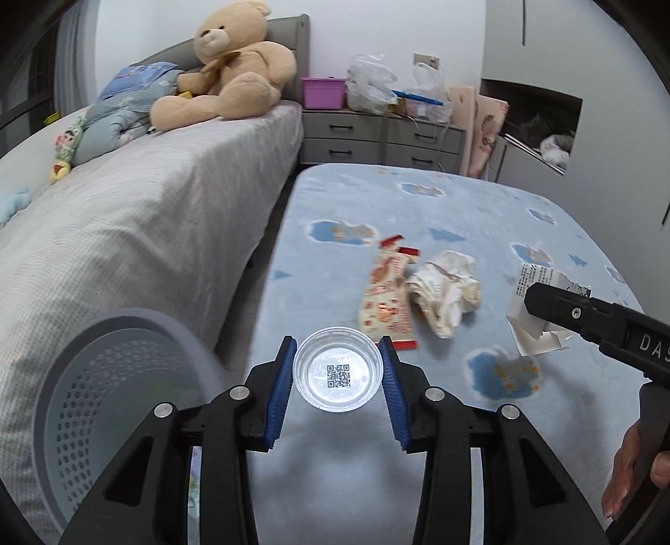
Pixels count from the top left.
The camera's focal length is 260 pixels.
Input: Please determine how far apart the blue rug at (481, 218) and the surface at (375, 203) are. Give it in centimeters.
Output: roughly 18.2cm
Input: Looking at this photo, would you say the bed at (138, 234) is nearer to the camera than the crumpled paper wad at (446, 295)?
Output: nope
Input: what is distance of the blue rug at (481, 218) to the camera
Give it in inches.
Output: roughly 14.6in
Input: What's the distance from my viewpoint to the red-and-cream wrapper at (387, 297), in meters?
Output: roughly 0.210m
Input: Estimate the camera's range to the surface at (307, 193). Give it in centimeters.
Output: roughly 39.3cm
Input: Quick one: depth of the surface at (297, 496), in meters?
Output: roughly 0.119m
